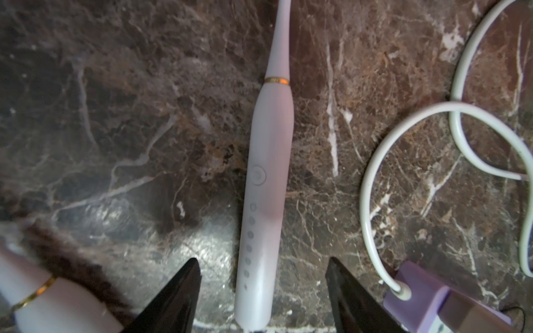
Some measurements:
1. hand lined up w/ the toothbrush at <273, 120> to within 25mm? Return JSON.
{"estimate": false}
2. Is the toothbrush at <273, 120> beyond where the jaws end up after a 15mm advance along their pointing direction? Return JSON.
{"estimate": true}
